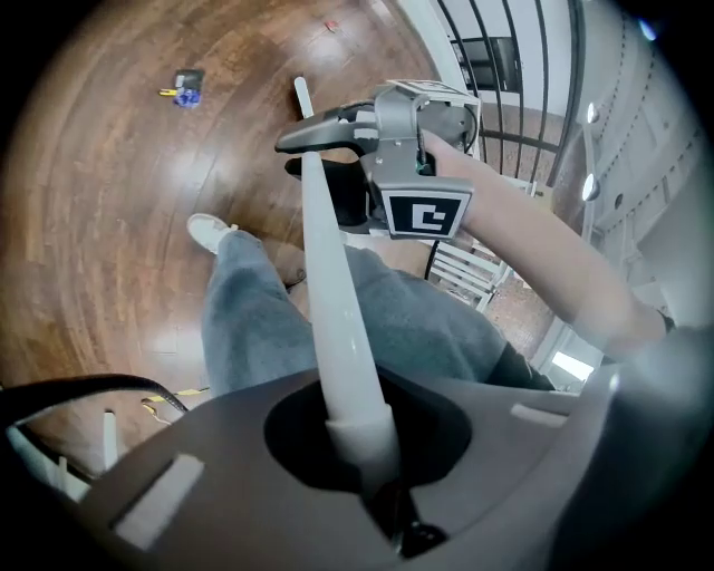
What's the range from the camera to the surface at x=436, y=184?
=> Approximately 3.4 inches.
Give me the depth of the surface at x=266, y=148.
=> I'd estimate 17.1 inches.
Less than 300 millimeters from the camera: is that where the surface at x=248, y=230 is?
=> no
